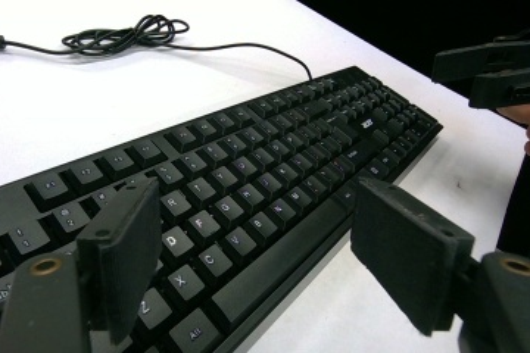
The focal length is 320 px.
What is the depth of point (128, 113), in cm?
24.7
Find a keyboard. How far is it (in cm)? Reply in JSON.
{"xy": [258, 166], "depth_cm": 21.6}
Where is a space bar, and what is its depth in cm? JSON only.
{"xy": [236, 299], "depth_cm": 14.9}
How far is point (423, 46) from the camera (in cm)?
61.2
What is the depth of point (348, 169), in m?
0.24
